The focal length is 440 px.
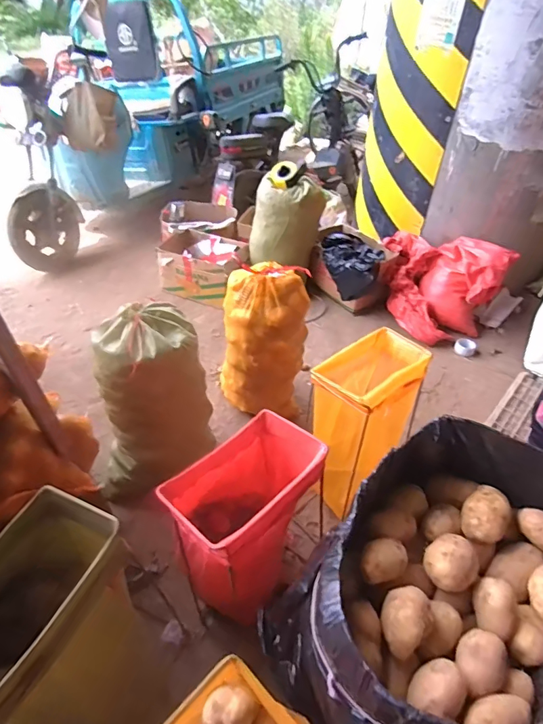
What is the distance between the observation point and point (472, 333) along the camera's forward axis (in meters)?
2.37

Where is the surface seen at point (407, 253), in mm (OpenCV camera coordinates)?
(750, -600, 2430)

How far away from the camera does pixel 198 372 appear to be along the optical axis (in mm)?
1386

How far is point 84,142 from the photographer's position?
2.45 m

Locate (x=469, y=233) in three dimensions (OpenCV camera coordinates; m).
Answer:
(1.074, -0.696, 2.387)

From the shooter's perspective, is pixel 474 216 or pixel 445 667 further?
pixel 474 216

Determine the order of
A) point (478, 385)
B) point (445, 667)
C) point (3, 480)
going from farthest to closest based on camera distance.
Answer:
point (478, 385) → point (3, 480) → point (445, 667)

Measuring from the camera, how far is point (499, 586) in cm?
68.4

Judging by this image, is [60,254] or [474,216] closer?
[474,216]

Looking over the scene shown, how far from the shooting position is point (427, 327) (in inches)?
89.40

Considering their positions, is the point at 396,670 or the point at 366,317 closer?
the point at 396,670

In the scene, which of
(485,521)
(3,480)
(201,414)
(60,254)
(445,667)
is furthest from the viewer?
(60,254)

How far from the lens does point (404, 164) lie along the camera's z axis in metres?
2.39

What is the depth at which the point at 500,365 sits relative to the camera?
2.18m

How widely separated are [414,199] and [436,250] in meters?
0.33

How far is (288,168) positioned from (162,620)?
1.97 meters

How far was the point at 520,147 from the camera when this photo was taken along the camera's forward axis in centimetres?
208.3

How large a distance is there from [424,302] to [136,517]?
5.556 ft

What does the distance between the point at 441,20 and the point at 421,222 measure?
88.5 centimetres

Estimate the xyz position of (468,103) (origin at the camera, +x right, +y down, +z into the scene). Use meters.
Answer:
(0.903, -1.186, 2.021)

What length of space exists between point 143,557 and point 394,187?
2.22 meters

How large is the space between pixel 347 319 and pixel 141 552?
1521 millimetres

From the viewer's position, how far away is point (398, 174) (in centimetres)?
243.6
